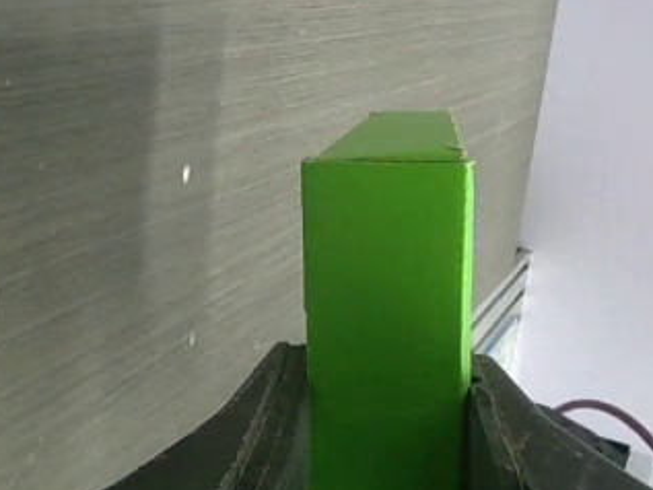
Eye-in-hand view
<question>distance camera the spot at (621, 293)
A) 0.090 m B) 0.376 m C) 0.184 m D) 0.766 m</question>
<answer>D</answer>
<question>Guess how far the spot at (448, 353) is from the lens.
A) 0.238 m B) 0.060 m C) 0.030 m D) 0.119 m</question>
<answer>D</answer>
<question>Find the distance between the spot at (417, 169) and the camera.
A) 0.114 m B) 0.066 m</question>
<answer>A</answer>
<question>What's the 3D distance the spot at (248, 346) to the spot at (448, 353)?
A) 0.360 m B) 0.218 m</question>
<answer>B</answer>
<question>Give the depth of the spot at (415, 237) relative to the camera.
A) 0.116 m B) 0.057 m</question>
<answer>A</answer>
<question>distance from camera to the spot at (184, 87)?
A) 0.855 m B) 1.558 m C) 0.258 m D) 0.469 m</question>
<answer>C</answer>
